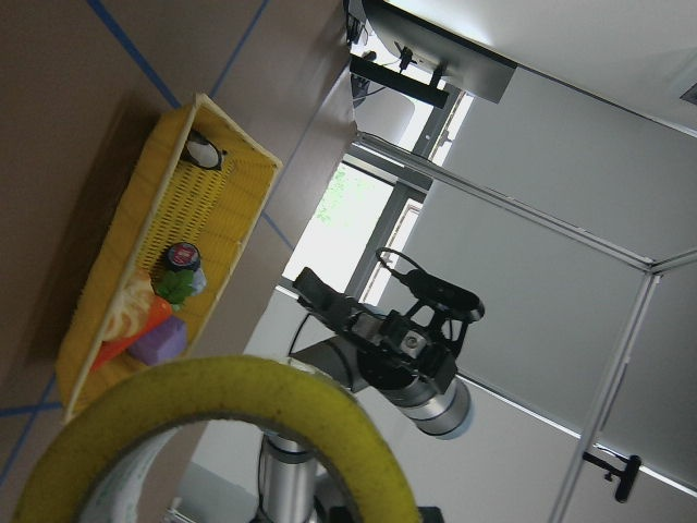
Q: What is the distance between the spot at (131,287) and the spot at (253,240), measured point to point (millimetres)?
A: roughly 479 mm
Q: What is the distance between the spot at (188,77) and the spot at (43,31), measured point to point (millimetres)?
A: roughly 221 mm
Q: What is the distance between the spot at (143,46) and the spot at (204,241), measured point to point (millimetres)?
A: roughly 351 mm
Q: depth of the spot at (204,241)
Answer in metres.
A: Around 0.810 m.
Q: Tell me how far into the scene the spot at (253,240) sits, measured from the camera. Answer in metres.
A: 1.088 m.
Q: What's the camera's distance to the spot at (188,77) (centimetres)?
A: The depth is 61.1 cm.
